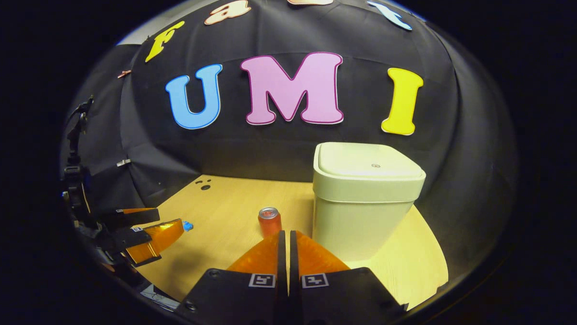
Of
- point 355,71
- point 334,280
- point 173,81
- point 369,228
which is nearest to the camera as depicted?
point 334,280

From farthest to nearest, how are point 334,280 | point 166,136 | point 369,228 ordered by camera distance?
point 166,136
point 369,228
point 334,280

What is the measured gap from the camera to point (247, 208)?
604 mm

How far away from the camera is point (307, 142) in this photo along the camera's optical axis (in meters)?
0.643

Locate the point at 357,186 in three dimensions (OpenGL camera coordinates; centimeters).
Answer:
(10.8, -4.2, -22.4)

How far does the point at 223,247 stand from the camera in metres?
0.394

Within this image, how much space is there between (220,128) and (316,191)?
604 mm

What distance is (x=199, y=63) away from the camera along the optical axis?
0.492 meters

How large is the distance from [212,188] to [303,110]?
658mm

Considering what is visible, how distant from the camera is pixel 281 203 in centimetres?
62.3

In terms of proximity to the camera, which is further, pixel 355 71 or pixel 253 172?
pixel 253 172

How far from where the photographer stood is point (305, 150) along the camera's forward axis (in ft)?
2.188

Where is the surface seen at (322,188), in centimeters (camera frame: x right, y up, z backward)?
(5.8, -5.0, -25.2)

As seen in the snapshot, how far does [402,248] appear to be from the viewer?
0.296 m

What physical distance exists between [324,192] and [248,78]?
572 mm

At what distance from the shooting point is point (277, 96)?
55.7 centimetres

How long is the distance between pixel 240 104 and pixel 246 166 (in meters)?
0.363

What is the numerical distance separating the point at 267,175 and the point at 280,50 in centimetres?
67.1

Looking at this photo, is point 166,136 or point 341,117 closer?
point 341,117

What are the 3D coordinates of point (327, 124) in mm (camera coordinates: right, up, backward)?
(155, 170, -584)

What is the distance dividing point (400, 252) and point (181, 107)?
43.81 inches

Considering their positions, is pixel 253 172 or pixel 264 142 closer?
pixel 264 142

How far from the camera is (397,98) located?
448 mm
